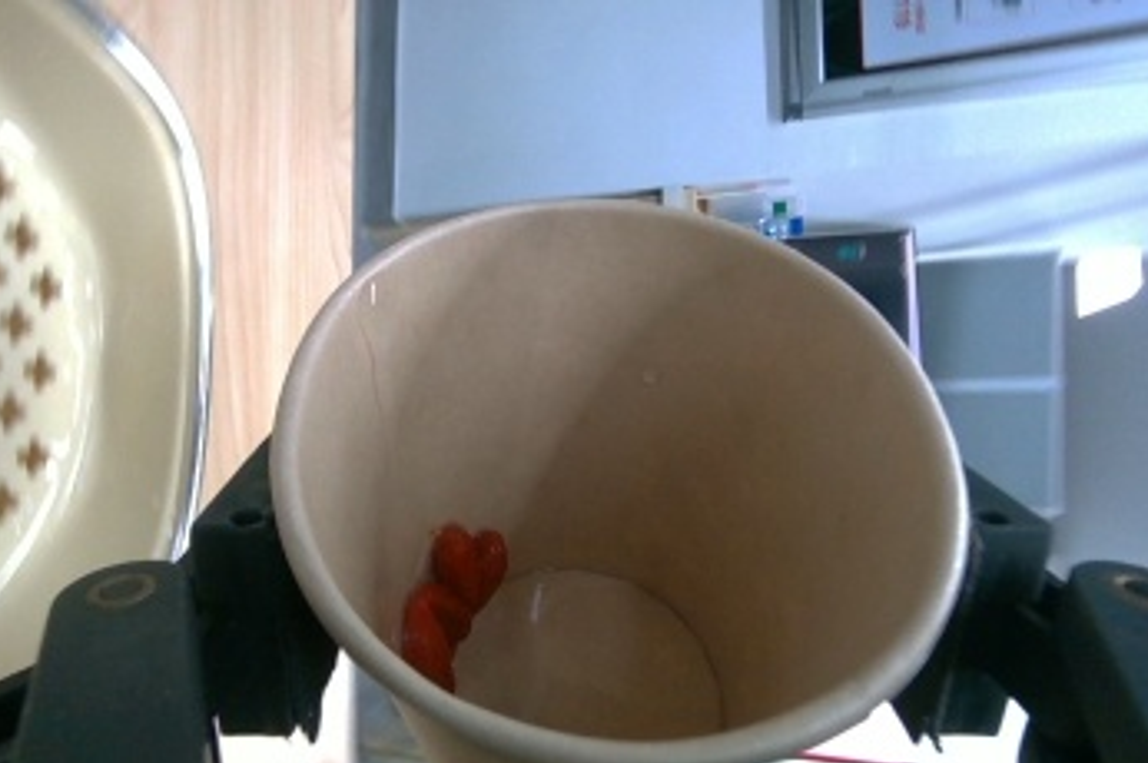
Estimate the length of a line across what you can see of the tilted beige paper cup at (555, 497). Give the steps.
Physical size ≈ 6.6 cm
Opposite edges: (273, 497), (967, 497)
Size in pixels = 967 − 273 = 694 px
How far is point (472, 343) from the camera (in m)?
0.106
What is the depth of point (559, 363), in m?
0.119
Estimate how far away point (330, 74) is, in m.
0.453
